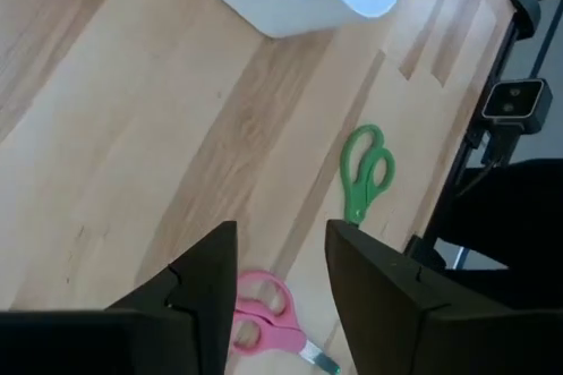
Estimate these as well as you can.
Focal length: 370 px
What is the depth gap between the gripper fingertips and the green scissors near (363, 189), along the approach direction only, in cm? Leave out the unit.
17.7
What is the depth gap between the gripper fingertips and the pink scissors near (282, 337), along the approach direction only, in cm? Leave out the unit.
11.3
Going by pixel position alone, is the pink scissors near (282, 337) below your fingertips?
yes
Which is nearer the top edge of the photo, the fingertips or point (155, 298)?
the fingertips
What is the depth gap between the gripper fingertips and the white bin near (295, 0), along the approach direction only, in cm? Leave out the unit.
11.2
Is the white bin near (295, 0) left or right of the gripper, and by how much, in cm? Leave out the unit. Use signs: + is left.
-1.1
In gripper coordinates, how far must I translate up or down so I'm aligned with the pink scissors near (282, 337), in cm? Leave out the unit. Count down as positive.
14.6
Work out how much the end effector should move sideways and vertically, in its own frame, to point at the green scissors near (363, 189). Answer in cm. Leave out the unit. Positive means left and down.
(-7.7, 5.6)
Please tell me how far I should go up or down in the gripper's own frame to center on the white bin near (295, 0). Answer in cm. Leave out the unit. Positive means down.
-7.6
